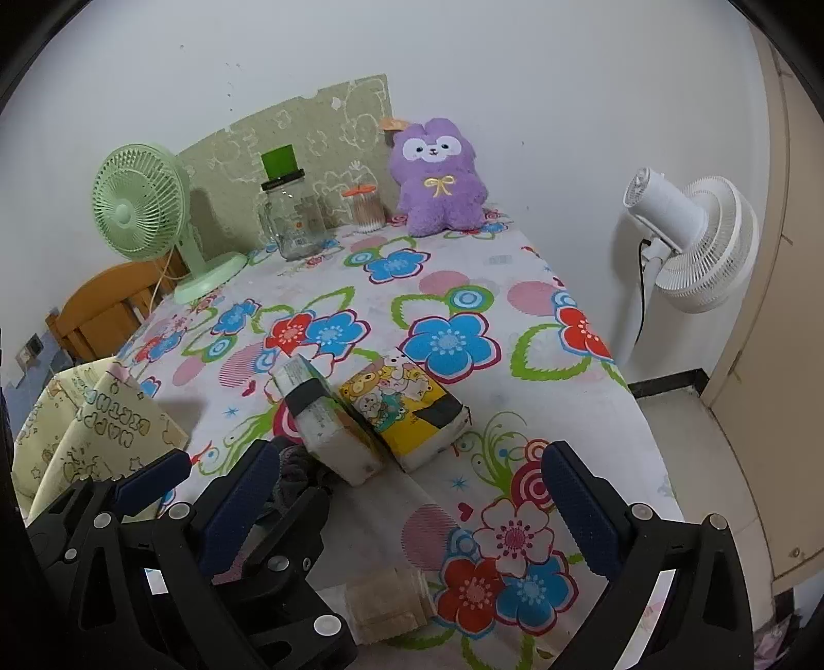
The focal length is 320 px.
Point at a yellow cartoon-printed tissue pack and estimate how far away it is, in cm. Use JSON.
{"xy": [407, 413], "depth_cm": 17.5}
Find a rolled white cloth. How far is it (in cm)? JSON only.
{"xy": [387, 603], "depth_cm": 10.9}
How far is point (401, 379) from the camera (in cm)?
19.9
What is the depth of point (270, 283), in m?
0.431
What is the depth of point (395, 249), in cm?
43.1
